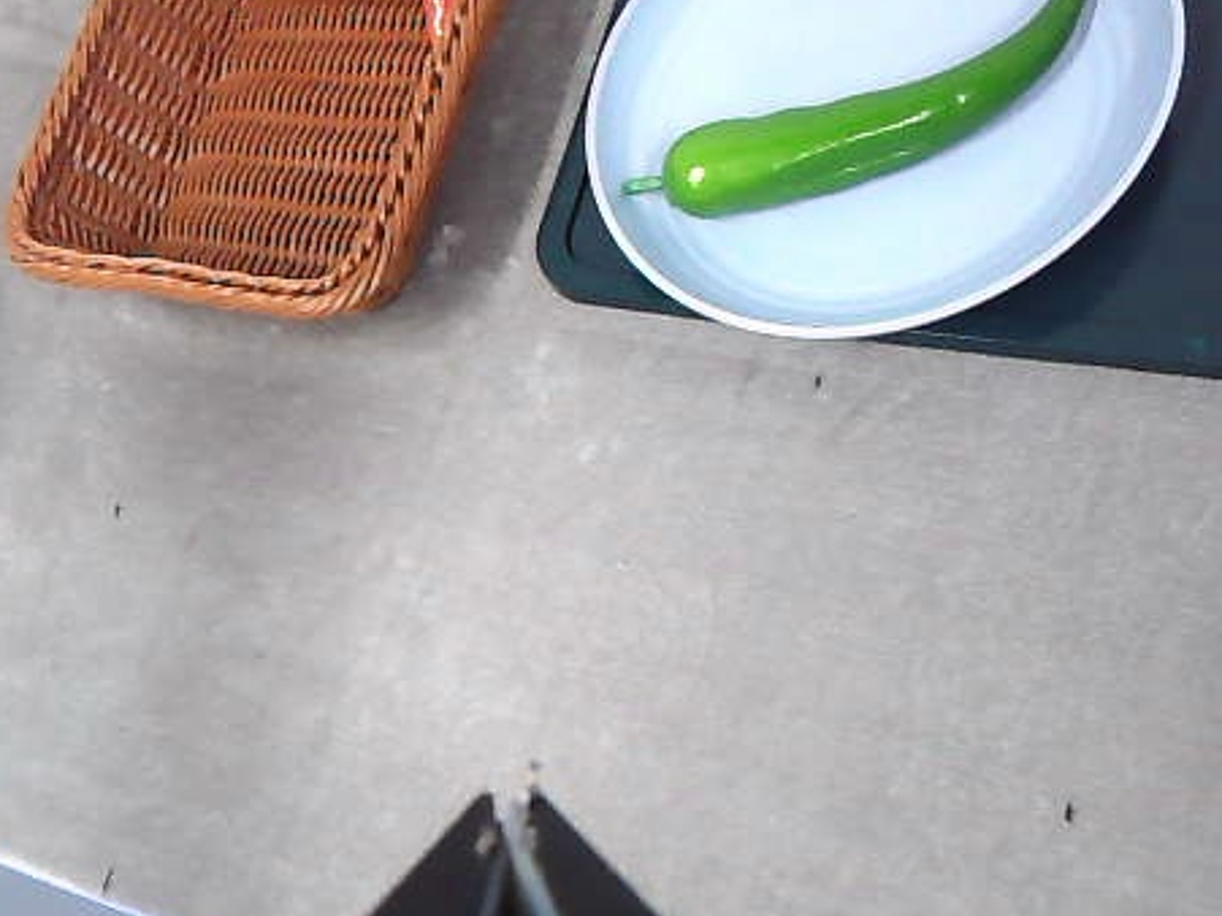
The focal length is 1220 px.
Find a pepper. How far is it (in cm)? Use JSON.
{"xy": [732, 166], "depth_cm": 42.8}
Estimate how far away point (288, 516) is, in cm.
50.0
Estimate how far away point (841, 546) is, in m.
0.412
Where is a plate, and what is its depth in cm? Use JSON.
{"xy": [738, 25], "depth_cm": 47.4}
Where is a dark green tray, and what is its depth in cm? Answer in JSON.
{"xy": [1201, 280], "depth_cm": 39.1}
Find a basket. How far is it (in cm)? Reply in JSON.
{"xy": [245, 134], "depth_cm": 55.4}
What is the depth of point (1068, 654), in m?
0.377
